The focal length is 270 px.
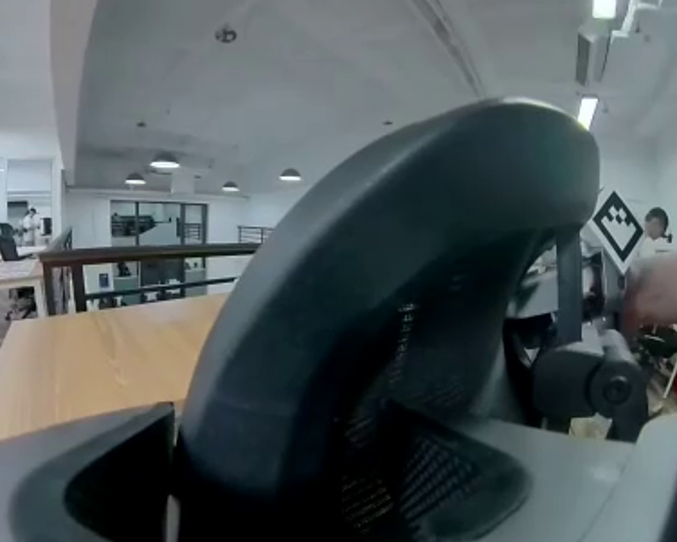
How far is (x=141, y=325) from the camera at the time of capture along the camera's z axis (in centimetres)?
87.2

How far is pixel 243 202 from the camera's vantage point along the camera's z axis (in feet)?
25.15

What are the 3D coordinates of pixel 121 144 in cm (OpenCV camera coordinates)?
(-501.5, -312.6, 483.4)

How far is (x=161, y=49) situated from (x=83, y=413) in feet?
13.34

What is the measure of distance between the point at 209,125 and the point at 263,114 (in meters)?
1.22

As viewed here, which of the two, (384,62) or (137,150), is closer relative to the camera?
(384,62)

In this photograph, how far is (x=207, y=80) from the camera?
3340mm

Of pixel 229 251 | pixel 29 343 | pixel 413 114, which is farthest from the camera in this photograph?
pixel 413 114

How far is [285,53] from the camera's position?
3.04m

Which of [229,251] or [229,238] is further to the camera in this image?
[229,238]

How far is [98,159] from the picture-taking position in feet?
16.41

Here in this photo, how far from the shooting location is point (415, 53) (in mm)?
3144

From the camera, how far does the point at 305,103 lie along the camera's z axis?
14.859 ft

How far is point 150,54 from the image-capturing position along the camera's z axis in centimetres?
242.0

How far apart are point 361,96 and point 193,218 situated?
18.662ft

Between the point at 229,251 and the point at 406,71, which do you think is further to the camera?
the point at 406,71

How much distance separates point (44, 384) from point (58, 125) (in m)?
2.92

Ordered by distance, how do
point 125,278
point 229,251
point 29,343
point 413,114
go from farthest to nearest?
1. point 125,278
2. point 413,114
3. point 229,251
4. point 29,343

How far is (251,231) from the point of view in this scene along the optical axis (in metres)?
7.58

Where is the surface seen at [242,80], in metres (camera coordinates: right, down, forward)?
(-1.355, -2.985, 3.518)

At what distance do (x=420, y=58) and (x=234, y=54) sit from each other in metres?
2.51

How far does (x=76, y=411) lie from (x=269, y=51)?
415.4cm

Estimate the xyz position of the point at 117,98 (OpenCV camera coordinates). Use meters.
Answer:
(-3.464, -2.954, 3.094)
